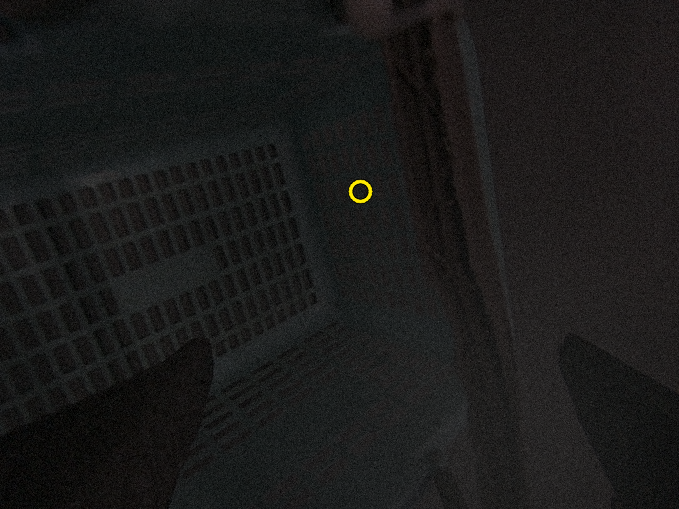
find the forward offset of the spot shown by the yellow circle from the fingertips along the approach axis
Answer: Estimated 27.0 cm.
